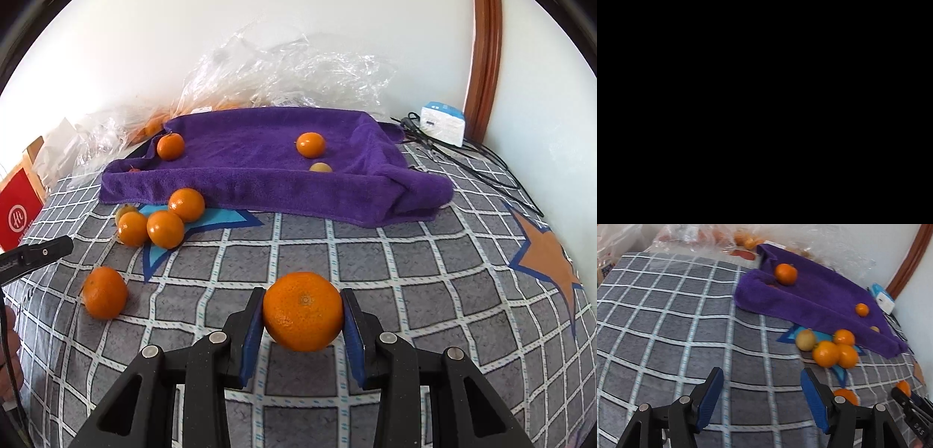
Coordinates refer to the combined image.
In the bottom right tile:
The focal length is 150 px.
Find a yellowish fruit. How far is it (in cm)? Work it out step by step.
Location: (805, 339)
Endpoints: (798, 333), (813, 348)
Size in the image = √((813 − 798)² + (348 − 333)²) = 21 px
Physical size ≈ 2.5 cm
Distance = focal length × physical size / size in the image = 150 × 2.5 / 21 = 17.9 cm
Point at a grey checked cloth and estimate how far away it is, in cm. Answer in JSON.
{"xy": [667, 313], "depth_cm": 15.2}
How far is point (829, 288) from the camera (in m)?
0.332
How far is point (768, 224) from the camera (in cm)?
34.2
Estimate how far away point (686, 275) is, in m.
0.203
